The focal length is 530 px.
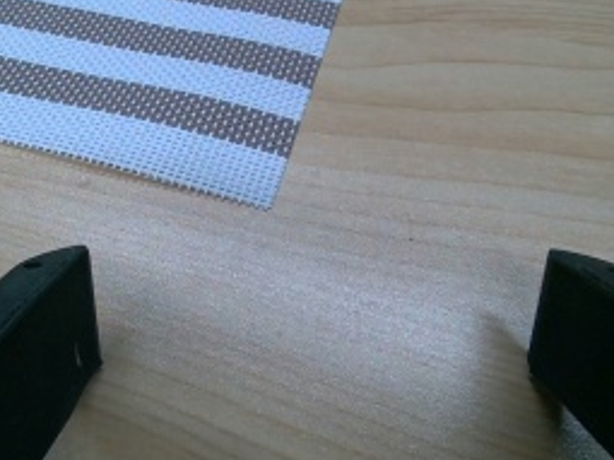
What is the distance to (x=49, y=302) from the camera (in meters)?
0.069

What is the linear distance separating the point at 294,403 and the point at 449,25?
112 mm

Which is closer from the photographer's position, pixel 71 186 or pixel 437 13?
pixel 71 186

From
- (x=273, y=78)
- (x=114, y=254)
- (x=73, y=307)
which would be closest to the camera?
(x=73, y=307)

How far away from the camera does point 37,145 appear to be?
0.121 meters

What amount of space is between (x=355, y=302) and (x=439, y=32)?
0.085 m

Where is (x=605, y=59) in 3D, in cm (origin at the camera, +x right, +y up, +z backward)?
(8.0, 4.6, -14.7)

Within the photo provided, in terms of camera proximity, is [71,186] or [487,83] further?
[487,83]

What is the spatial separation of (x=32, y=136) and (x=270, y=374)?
0.081 meters

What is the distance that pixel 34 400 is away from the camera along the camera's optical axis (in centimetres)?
6.5

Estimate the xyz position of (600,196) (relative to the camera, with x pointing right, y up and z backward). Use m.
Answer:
(0.067, 0.008, -0.125)

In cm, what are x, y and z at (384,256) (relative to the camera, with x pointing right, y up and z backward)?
(1.6, -0.6, -11.3)

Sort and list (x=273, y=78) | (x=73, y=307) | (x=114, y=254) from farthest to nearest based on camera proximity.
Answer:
(x=273, y=78), (x=114, y=254), (x=73, y=307)

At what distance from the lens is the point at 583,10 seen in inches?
6.17

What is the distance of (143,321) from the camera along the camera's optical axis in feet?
0.336

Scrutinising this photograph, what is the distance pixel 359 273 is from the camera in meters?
0.111

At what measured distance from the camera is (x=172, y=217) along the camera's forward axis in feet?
0.374

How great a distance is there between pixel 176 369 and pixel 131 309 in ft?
0.052

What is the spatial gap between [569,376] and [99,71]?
0.125 m

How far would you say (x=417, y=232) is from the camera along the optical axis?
0.117 metres

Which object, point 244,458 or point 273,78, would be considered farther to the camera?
point 273,78

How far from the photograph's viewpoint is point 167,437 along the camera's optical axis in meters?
0.092

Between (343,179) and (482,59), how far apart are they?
56mm
